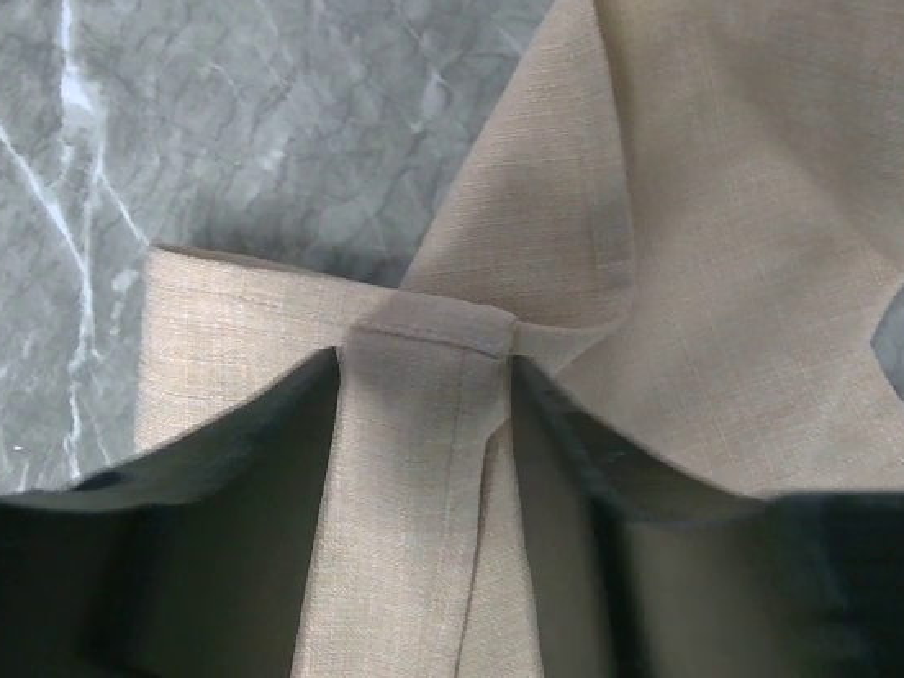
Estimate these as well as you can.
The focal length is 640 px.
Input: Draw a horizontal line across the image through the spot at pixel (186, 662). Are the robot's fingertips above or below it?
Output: above
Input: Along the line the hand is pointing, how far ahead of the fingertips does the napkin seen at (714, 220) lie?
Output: 0.043 meters
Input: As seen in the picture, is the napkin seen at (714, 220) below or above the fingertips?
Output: above
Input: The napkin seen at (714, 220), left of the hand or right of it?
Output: right
